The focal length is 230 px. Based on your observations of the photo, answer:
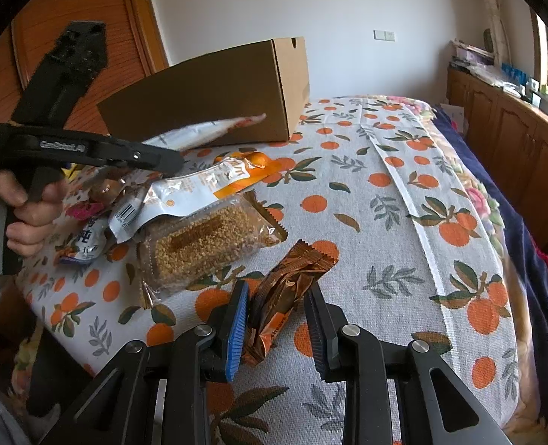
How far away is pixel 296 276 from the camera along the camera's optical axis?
3.98 inches

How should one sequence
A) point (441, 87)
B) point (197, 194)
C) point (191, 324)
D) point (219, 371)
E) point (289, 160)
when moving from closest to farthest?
1. point (219, 371)
2. point (191, 324)
3. point (197, 194)
4. point (289, 160)
5. point (441, 87)

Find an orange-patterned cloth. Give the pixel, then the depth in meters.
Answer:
[396, 211], 0.157 meters

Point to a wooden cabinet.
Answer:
(516,136)

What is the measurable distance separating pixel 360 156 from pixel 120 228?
228 millimetres

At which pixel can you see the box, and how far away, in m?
(222, 91), 0.225 m

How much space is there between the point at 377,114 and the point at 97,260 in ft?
1.301

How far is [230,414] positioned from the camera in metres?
0.082

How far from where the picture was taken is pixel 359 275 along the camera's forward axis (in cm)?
12.8

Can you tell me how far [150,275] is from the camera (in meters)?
0.130

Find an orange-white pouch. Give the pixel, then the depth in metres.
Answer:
[203,185], 0.179 metres

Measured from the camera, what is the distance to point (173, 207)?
16.5cm

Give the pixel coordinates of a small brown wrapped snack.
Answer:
(286, 294)

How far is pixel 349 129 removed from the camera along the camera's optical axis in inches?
10.46

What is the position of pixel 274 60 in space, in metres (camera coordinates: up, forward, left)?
(0.162, 0.190, 0.000)

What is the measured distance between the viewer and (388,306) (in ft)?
0.363

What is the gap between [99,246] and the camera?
0.181 meters

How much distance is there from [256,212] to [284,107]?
0.139m

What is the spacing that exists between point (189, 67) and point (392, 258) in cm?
27.0

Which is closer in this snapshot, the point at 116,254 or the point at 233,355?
the point at 233,355

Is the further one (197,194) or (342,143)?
(342,143)

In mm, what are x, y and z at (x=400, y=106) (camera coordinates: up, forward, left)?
(197, 315, -214)
